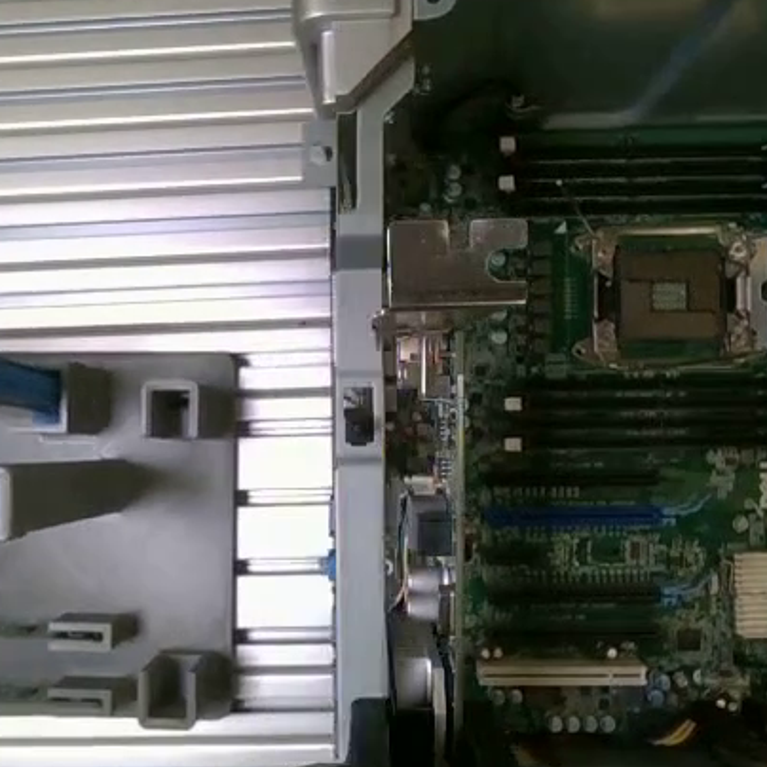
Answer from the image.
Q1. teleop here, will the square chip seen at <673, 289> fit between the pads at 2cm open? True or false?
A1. False

